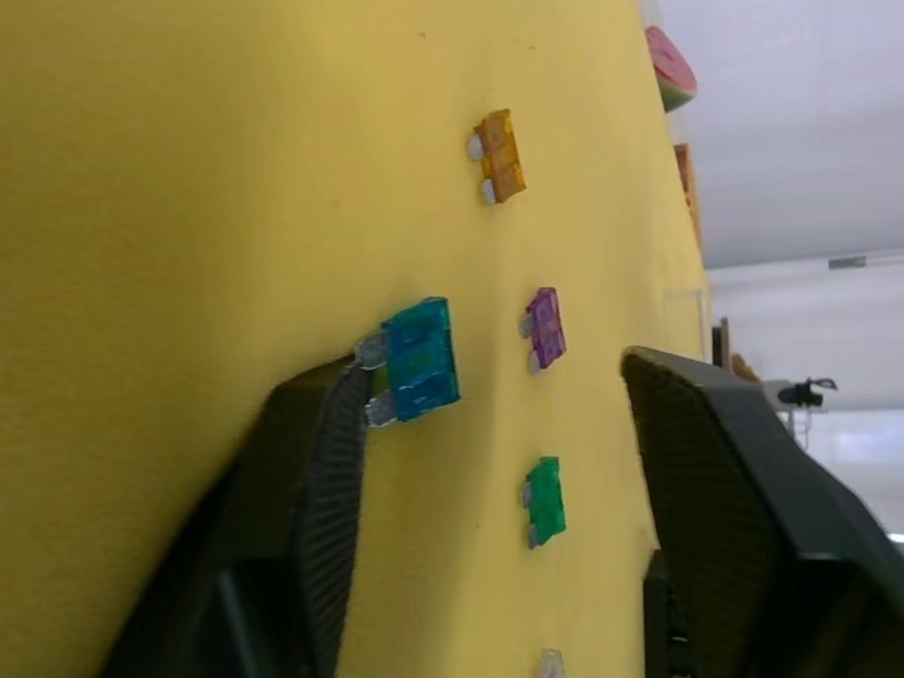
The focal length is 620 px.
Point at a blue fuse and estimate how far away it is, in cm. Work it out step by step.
Location: (413, 344)
Edge pixels: (398, 313), (417, 416)
Span in pixels = √((417 − 398)² + (416 − 313)²) = 105 px
Physical span ≈ 1.7 cm
Depth = focal length × physical span ÷ span in pixels = 620 × 1.7 ÷ 105 = 10.0 cm
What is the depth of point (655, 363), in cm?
8.6
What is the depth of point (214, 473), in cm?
6.4
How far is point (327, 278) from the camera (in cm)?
8.9
